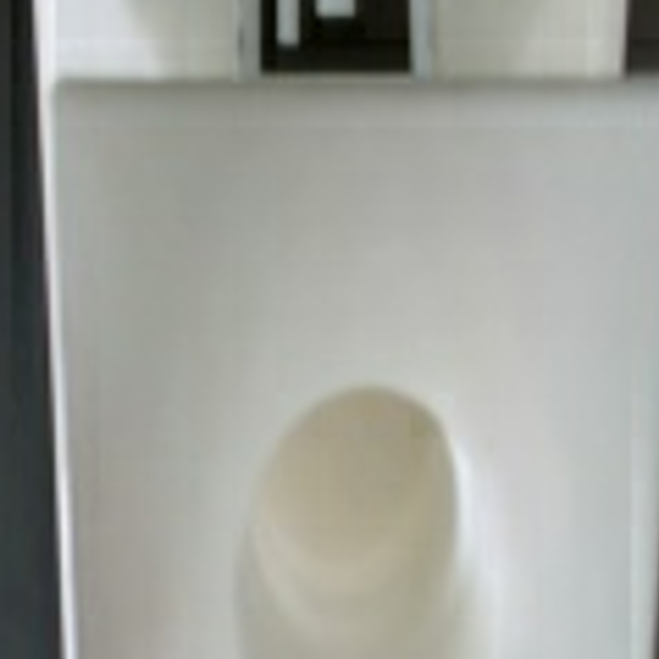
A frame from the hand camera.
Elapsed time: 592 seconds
[request] Camera-to-pixel (119,595) range?
[reply] Pixel (119,595) sits 0.080 m from the camera.
[request] Would pixel (606,407) be farther from the viewpoint than pixel (91,58)? (Y/N)
[reply] N
[request] How far does the camera sit from the spot at (368,573)?
[reply] Seen from the camera, the spot at (368,573) lies at a depth of 0.102 m.
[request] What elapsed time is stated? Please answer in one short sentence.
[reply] The stated elapsed time is 592 seconds.
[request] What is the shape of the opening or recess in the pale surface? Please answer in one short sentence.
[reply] It has a rounded, oval shape.
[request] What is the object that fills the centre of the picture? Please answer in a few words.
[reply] A pale panel-like object.
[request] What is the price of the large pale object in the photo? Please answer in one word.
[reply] Unknown.
[request] What is the direct line distance between pixel (119,539) and the spot at (368,573)?
[reply] The distance of pixel (119,539) from the spot at (368,573) is about 0.034 m.
